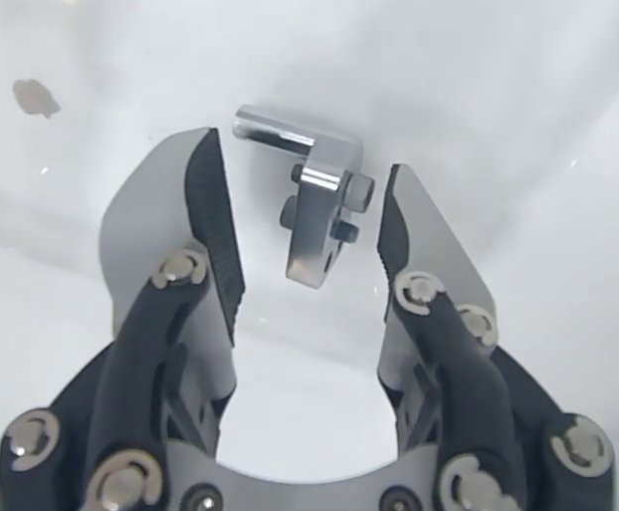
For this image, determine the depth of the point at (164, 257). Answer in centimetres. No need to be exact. 10 centimetres
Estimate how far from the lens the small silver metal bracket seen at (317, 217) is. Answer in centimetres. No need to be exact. 12 centimetres
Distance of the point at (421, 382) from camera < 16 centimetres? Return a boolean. true
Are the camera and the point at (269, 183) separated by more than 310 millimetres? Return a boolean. false
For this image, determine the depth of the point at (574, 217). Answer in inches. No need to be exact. 6 inches
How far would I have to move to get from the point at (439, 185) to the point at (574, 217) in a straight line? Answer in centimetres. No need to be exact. 4 centimetres
